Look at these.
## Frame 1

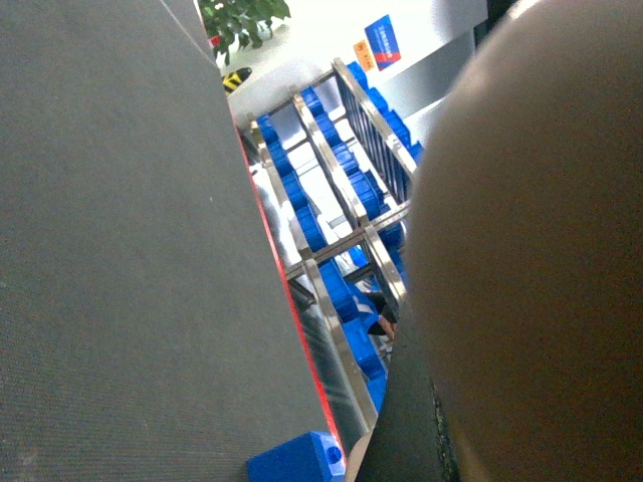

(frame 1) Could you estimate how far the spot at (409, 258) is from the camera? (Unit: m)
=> 0.060 metres
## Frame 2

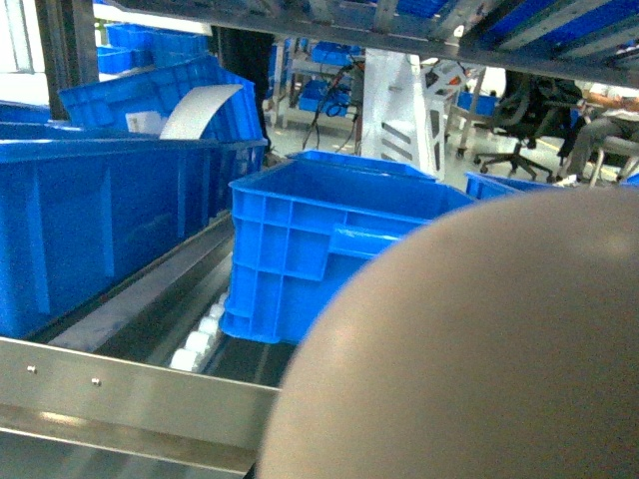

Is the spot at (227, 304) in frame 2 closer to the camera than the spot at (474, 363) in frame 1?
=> no
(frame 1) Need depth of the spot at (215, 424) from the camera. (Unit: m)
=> 0.362 metres
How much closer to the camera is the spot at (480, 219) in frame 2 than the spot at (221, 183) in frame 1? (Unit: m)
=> 0.631 metres
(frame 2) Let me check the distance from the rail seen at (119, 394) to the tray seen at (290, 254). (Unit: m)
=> 0.193 metres
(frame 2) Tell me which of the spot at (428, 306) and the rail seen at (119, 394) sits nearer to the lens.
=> the spot at (428, 306)
